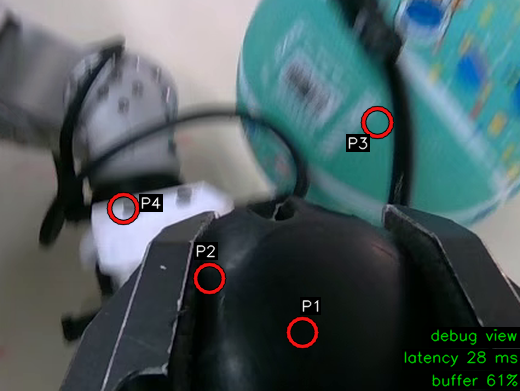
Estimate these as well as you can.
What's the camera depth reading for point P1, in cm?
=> 6.6
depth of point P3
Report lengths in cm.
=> 20.8
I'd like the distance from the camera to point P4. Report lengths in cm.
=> 21.3
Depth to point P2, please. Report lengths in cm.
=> 7.3
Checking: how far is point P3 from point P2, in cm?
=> 15.4
